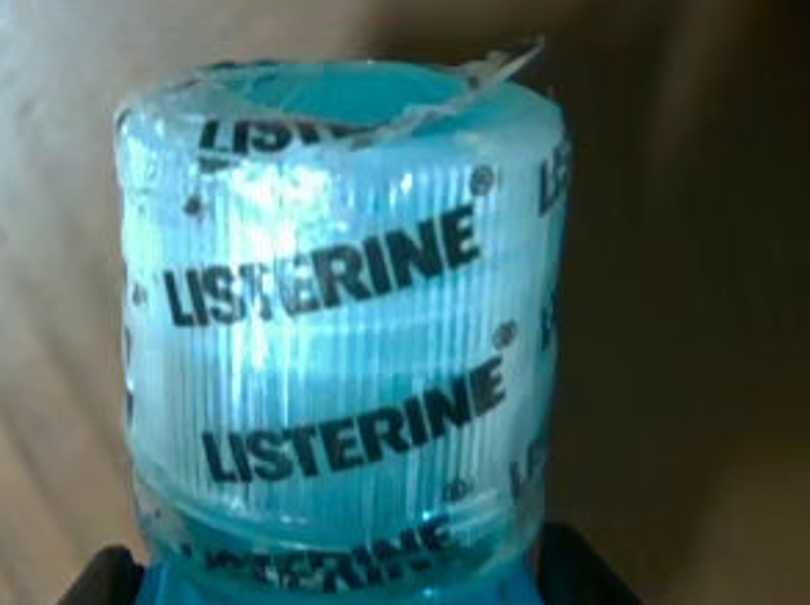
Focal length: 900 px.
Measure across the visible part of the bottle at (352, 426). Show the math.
True span ~ 3.6 cm
Edge pixels: (128, 426), (545, 426)
Apparent span = 545 - 128 = 417 px
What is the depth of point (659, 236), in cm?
11.6
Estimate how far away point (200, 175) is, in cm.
6.5
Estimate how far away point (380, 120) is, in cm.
6.7
